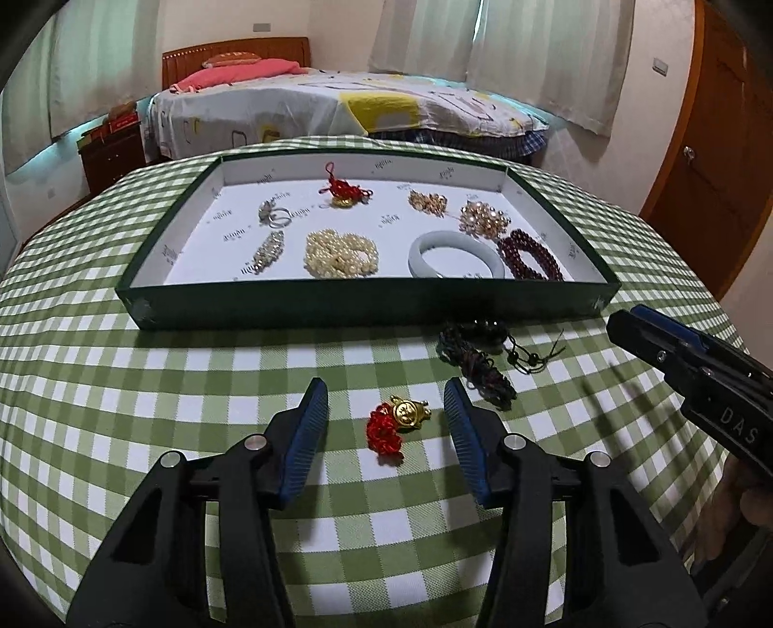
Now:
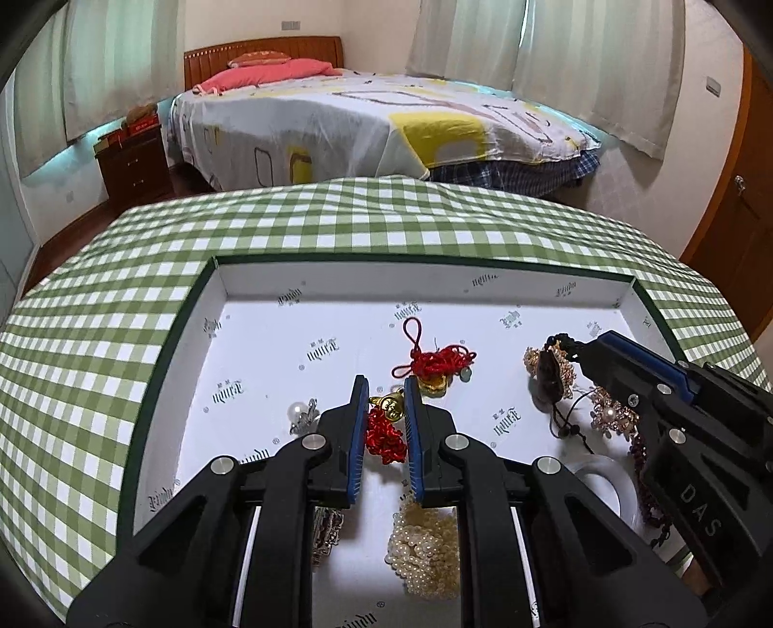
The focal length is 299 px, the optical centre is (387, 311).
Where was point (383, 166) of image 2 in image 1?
[333, 130]
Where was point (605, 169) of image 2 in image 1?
[554, 148]
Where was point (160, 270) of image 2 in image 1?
[174, 183]
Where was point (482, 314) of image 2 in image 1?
[383, 184]
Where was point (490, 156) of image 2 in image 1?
[423, 125]
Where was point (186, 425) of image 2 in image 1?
[194, 231]
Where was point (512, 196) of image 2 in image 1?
[434, 147]
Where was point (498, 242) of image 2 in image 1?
hidden
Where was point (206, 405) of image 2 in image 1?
[208, 221]
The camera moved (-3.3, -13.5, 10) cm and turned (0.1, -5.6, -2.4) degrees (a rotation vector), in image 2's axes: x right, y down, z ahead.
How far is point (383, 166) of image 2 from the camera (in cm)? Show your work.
Same point in image 1: (333, 130)
Lens distortion: too large to triangulate
Depth ≈ 37.8 cm
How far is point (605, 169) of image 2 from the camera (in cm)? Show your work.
Same point in image 1: (554, 148)
Lens distortion: too large to triangulate
Depth ≈ 113.3 cm
